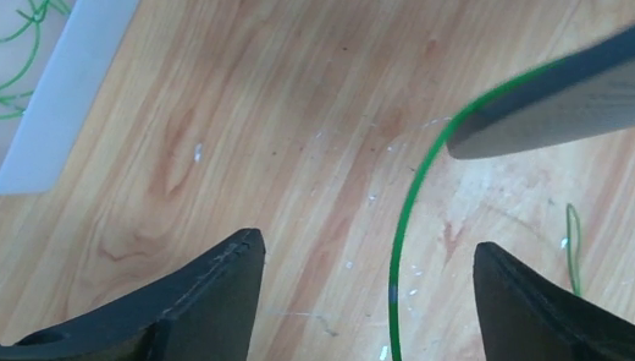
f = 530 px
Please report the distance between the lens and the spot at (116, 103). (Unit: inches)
The spot at (116, 103) sits about 11.5 in away.
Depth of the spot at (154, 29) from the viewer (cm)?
Close to 29.4 cm.
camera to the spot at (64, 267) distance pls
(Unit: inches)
Depth: 11.4 in.
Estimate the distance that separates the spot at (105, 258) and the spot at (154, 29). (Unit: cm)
12.5 cm or so.
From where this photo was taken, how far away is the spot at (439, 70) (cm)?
Estimated at 30.1 cm.
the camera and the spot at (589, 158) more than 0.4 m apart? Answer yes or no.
no
